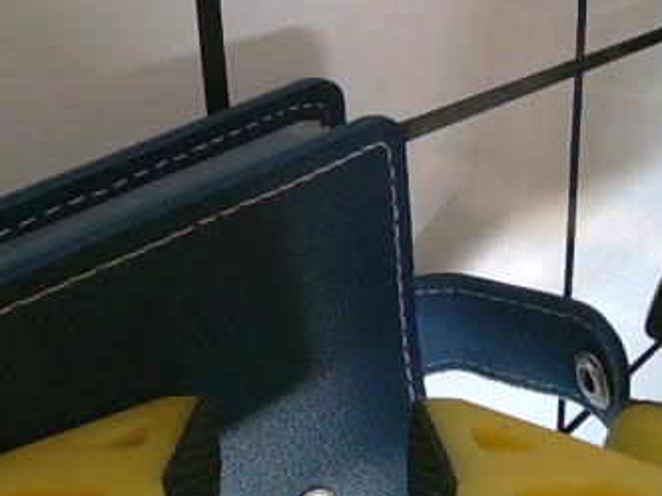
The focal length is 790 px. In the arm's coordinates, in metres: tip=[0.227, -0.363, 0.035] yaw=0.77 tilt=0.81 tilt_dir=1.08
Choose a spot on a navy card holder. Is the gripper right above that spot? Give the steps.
Navy card holder: at (104, 301)
Where the gripper would land: (269, 408)
Offset right in the image ≈ -0.020 m
Offset up in the image ≈ 0.021 m
Image right, in the arm's axes = (cos(yaw), sin(yaw)) = (cos(0.77), sin(0.77)) = (0.718, 0.696)
Image up, in the arm's axes = (-sin(yaw), cos(yaw)) = (-0.696, 0.718)
Move = offset right × image right + offset up × image up = -0.020 × (0.718, 0.696) + 0.021 × (-0.696, 0.718) = (-0.029, 0.001) m
New position = tip + move = (0.227, -0.363) + (-0.029, 0.001) = (0.198, -0.362) m
Distance to move = √((-0.029)² + 0.001²) = 0.029 m
Lined up (within 0.02 m)? 0.029 ≥ 0.02, so no
